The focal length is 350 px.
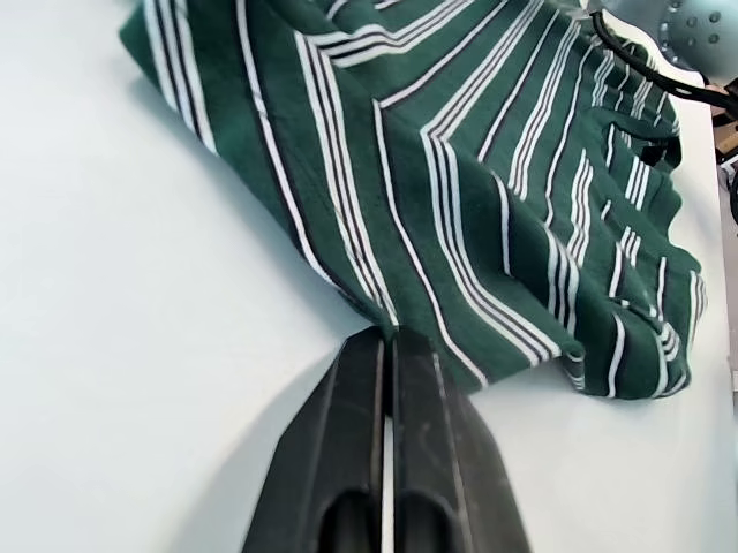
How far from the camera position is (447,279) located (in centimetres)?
11.4

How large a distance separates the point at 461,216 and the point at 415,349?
6.2cm

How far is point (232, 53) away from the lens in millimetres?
95

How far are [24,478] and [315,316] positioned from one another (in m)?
0.068

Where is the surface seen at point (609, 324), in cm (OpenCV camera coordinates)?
(8.9, 0.9, 13.4)

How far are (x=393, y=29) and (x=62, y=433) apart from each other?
0.179 m

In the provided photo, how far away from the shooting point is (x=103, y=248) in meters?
0.084

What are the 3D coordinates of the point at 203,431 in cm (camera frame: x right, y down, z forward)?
(-4.0, 3.1, 8.1)

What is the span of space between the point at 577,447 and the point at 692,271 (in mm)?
127

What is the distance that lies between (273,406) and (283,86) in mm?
91

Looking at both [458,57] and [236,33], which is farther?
[458,57]

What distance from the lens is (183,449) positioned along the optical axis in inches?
3.10

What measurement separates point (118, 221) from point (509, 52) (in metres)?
0.210

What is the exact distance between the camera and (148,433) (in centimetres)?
7.7

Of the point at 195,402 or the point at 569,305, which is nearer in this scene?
the point at 195,402

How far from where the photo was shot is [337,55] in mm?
125

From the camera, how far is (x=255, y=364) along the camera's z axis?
0.091 meters

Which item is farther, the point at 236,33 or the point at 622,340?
the point at 622,340

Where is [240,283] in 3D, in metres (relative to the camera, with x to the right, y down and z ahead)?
(-0.038, -0.004, 0.096)

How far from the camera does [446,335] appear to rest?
0.335 feet

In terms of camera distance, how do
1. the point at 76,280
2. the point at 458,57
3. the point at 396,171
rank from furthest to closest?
1. the point at 458,57
2. the point at 396,171
3. the point at 76,280

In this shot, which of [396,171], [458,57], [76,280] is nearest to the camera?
[76,280]

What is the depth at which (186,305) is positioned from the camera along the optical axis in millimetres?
88
